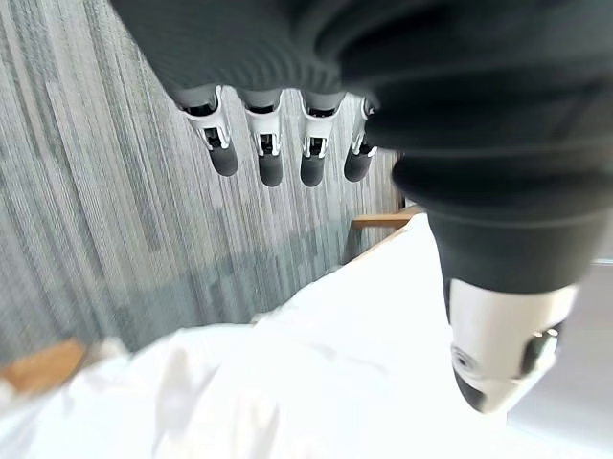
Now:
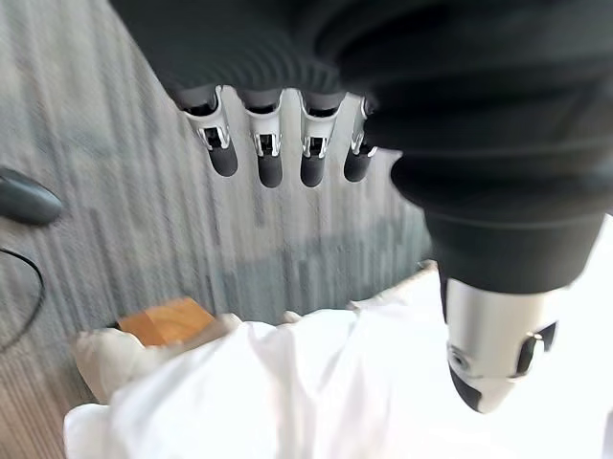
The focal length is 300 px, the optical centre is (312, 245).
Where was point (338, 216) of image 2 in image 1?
[247, 233]
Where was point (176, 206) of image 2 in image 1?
[40, 236]
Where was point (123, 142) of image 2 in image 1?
out of view
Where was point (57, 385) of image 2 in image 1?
out of view
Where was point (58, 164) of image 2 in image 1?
out of view
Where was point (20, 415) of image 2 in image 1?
out of view
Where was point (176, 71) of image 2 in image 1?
on the gripper
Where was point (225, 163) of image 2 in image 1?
on the gripper
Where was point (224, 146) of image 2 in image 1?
on the gripper
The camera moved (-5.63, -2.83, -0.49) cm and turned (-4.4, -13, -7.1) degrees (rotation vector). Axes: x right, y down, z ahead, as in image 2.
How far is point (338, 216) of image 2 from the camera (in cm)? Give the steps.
Same point in image 1: (247, 233)
Lens distortion: small
With the camera's turn undone = (247, 233) rotated by (4.4, 13, 7.1) degrees = (319, 207)
Parallax in x = 319 - 338 = -19 px
Pixels from centre = 319 - 312 = 7 px
Depth = (focal length * move right - pixels from centre * move ahead) / parallax = (300 * (-5.63) - 7 * (-0.49)) / (-19) = (-1689 - (-3.43)) / (-19) = -1685.57 / (-19) = 88.7 cm
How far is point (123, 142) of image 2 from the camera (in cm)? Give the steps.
Same point in image 1: out of view, so can't triangulate
Estimated depth ≈ 54.0 cm
